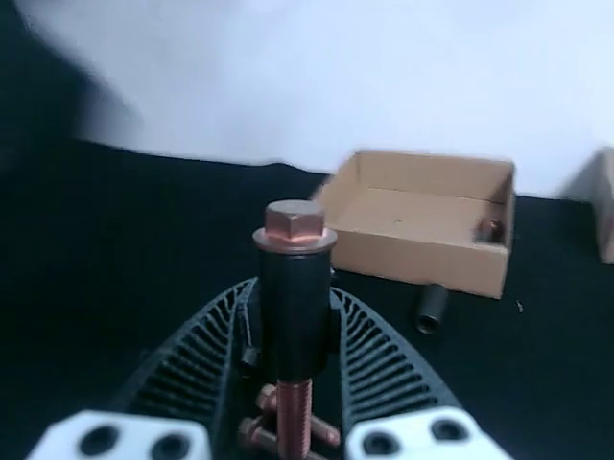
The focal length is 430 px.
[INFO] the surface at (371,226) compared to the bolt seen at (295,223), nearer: The bolt seen at (295,223).
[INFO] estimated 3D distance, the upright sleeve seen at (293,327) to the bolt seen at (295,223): 2.8 centimetres.
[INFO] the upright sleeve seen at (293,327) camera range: 11.4 centimetres.
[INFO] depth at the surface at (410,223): 28.9 centimetres.
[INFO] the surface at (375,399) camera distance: 8.5 centimetres.
